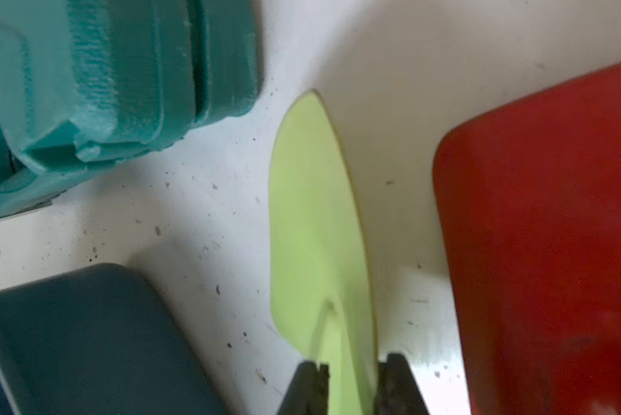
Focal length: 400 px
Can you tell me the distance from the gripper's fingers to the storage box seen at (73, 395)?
10.8 cm
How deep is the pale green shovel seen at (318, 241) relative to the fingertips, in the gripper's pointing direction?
2.7 cm
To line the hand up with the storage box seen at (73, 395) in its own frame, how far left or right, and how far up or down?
left 9.5 cm, down 4.4 cm
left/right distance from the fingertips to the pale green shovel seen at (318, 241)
left 0.7 cm
